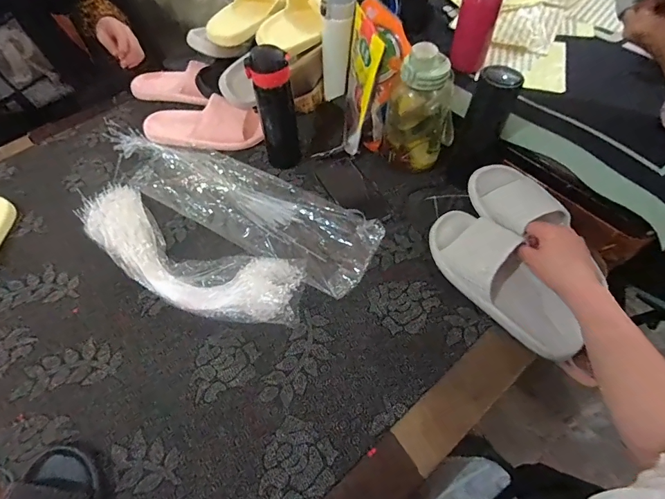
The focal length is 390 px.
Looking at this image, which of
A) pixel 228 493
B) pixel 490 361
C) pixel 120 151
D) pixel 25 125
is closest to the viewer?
pixel 228 493

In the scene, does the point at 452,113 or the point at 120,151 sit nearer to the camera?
the point at 452,113

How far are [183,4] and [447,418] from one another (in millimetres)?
1851

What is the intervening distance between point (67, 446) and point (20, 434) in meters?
0.071

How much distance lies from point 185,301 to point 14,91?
682 millimetres

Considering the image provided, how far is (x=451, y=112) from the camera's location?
704 millimetres

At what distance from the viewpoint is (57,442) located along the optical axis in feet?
1.622

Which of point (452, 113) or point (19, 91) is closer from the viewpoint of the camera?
point (452, 113)

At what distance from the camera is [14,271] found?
2.128 feet

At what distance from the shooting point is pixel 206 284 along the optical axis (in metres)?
0.592

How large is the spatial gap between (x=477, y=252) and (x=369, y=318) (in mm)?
187

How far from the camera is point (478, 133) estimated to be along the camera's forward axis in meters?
0.691

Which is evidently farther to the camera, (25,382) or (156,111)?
(156,111)

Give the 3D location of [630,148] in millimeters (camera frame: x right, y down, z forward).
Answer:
(453, -154, 599)

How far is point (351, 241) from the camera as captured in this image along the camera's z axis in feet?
2.147

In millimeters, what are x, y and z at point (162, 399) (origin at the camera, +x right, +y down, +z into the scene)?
(-229, 203, 528)

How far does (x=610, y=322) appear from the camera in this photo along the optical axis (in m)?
0.473

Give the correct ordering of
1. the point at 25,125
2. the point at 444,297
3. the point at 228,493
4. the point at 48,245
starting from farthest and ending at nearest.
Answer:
the point at 25,125 → the point at 48,245 → the point at 444,297 → the point at 228,493

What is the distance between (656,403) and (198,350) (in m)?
0.561

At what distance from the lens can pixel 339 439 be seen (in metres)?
0.495

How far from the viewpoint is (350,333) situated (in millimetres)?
576

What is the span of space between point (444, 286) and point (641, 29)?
0.460 m

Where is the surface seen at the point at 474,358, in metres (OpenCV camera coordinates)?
(0.198, 0.152, 0.546)
